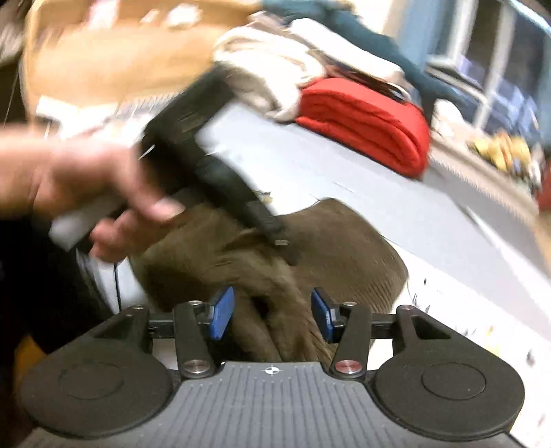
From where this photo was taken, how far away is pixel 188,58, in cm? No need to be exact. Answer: About 115cm from the camera.
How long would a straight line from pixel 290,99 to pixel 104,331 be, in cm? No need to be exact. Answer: 121cm
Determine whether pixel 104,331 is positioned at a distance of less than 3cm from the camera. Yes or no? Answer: No
